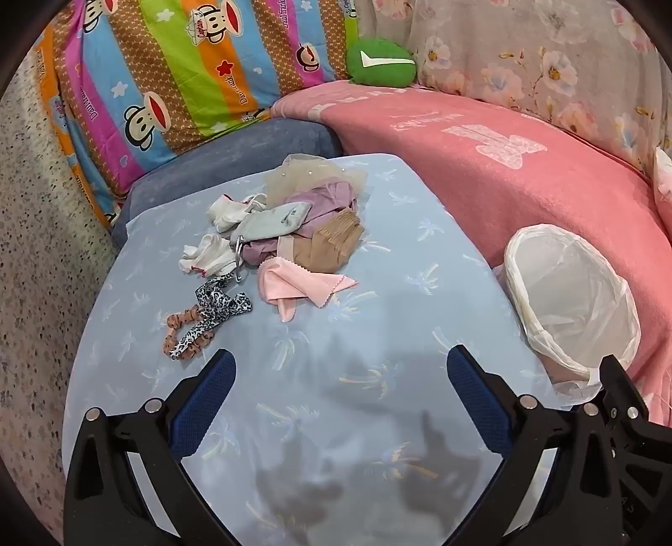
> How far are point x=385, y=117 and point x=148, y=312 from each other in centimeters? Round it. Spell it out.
Seventy centimetres.
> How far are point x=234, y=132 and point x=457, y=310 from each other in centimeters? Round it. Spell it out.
One hundred seven centimetres.
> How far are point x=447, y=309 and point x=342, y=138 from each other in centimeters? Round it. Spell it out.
Sixty-nine centimetres.
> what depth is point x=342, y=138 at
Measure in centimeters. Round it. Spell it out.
Seventy-four centimetres.
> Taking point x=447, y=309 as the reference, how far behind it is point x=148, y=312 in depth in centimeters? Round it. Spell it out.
Four centimetres.
